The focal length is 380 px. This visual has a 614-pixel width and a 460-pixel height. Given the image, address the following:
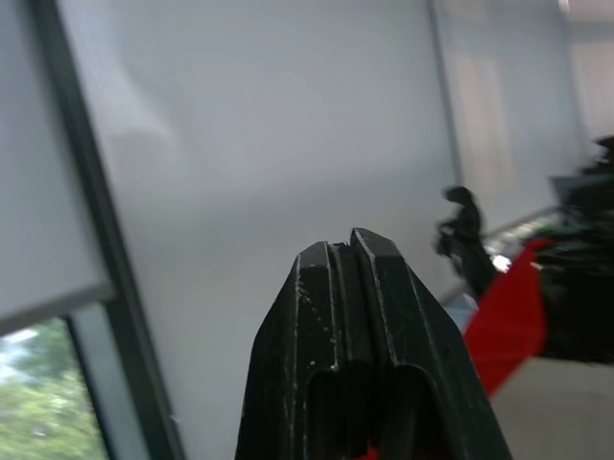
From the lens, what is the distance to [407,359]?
0.058 m

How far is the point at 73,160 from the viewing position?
635 millimetres

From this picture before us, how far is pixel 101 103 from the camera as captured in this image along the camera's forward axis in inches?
26.32

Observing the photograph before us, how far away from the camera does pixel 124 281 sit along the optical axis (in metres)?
0.682

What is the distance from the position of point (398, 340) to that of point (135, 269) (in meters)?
0.724

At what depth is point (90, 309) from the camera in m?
0.663

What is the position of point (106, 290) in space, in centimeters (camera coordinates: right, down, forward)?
(-35.9, 11.1, 66.2)

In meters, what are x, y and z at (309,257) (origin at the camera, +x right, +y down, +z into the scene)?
(0.000, 0.006, 0.082)

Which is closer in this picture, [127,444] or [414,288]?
[414,288]

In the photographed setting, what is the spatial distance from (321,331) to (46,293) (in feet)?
2.277

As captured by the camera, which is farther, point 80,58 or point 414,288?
point 80,58

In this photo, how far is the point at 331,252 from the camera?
86 millimetres

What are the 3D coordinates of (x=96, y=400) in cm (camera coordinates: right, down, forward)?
(-40.6, 33.0, 71.1)

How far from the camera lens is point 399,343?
6.0cm

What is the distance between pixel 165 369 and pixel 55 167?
16.61 inches

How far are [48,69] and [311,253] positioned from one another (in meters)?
0.737

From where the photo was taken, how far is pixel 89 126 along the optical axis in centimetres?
65.8

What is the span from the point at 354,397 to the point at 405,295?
0.064ft

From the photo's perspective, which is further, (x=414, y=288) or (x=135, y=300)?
(x=135, y=300)

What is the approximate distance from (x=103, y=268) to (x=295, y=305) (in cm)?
69.9

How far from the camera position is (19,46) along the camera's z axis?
23.33 inches
